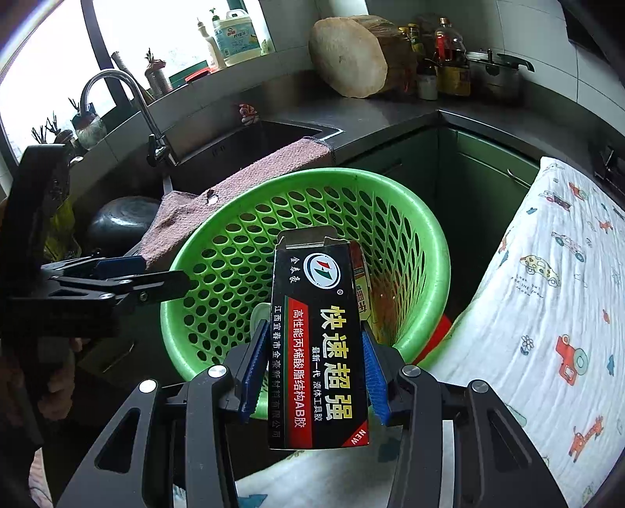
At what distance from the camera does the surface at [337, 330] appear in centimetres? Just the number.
10.9
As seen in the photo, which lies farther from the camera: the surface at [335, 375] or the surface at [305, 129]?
surface at [305, 129]
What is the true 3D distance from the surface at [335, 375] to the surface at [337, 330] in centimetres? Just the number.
2.2
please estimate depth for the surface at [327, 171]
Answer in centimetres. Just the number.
27.7
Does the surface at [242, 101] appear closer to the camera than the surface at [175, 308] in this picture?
no
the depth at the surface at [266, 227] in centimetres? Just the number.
32.3
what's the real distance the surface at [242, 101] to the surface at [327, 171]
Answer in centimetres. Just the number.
63.5
